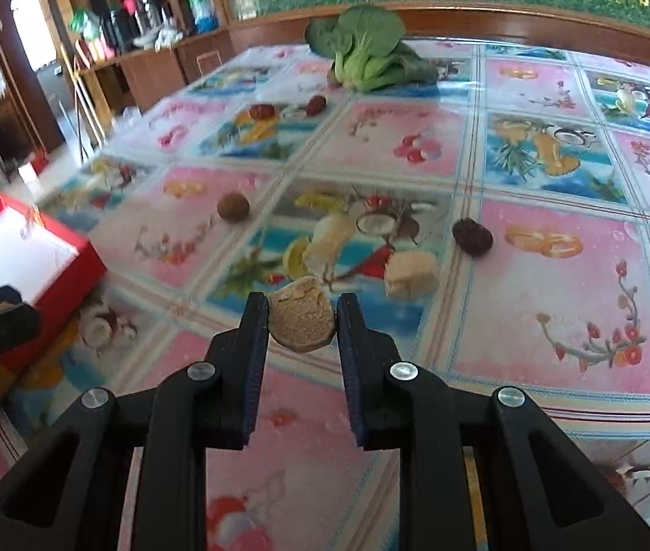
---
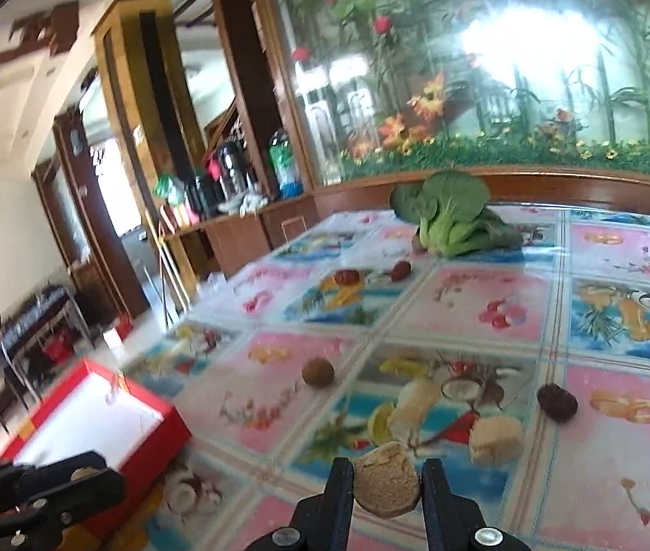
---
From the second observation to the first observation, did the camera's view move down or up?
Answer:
down
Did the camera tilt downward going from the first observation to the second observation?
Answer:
no
